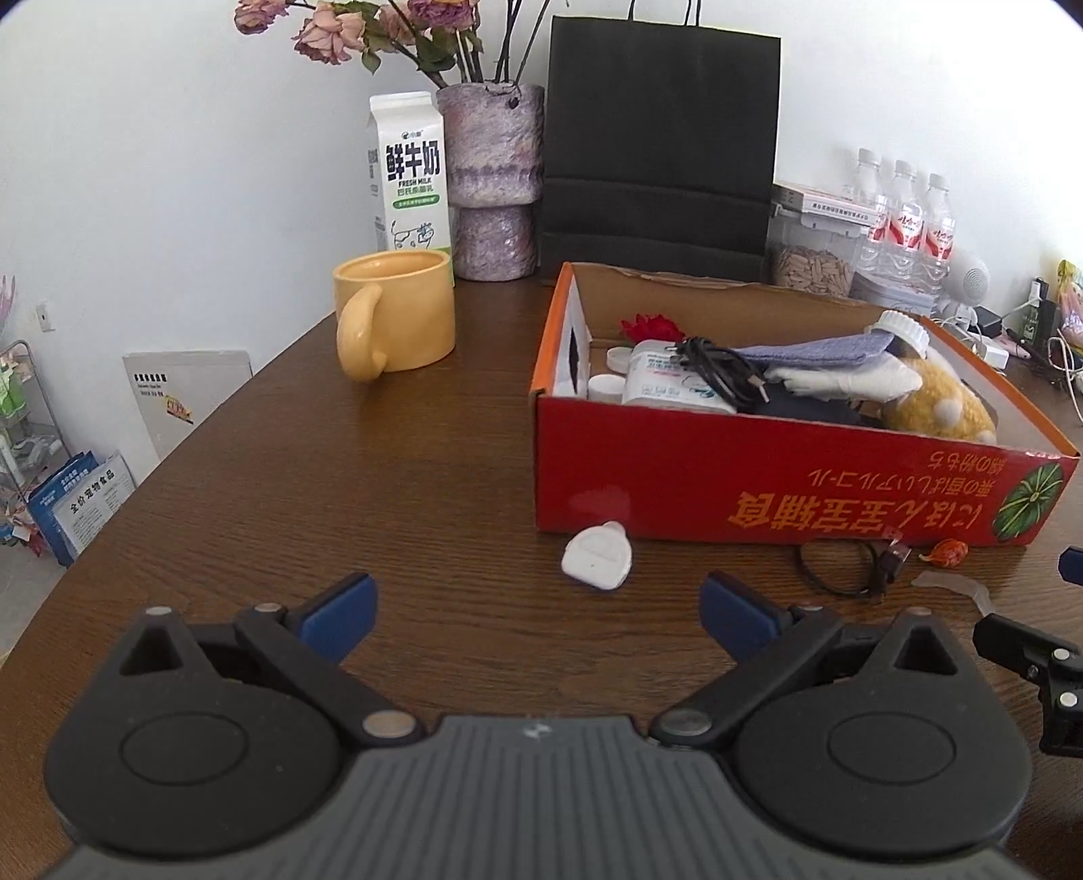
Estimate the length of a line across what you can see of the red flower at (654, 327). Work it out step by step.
Real span ~ 4.2 cm
Endpoints: (622, 329), (678, 327)
Apparent span = sqrt((678 - 622)**2 + (329 - 327)**2) = 56 px
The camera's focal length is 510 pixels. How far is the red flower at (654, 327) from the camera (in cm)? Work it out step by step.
Distance = focal length * real span / apparent span = 510 * 4.2 / 56 = 38.2 cm
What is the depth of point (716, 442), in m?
0.19
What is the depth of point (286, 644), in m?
0.08
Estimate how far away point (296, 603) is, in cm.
19.6
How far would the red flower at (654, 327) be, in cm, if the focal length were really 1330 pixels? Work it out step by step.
Distance = focal length * real span / apparent span = 1330 * 4.2 / 56 = 99.8 cm
